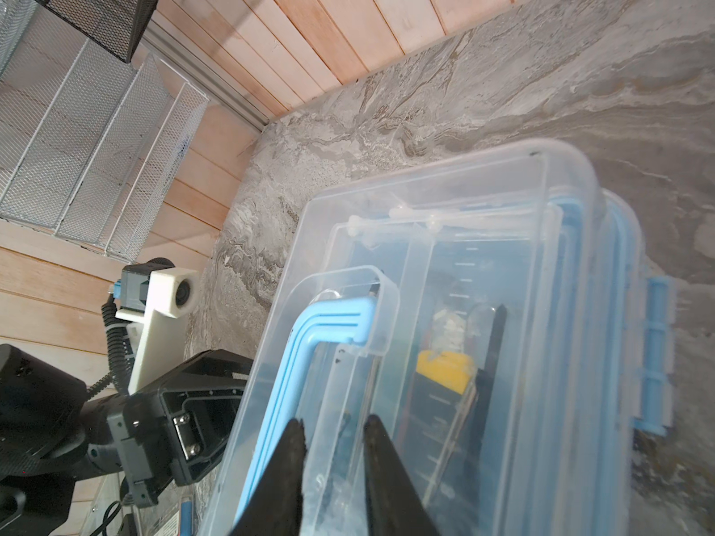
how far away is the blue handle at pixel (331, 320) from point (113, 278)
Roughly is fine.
660 millimetres.

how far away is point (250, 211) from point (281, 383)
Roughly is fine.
475 millimetres.

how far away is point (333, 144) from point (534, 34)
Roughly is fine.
253 millimetres.

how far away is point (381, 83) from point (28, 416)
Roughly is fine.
468 millimetres.

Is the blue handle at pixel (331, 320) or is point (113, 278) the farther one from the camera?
Point (113, 278).

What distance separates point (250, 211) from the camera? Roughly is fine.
558 millimetres.

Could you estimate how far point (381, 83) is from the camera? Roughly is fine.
407 millimetres.

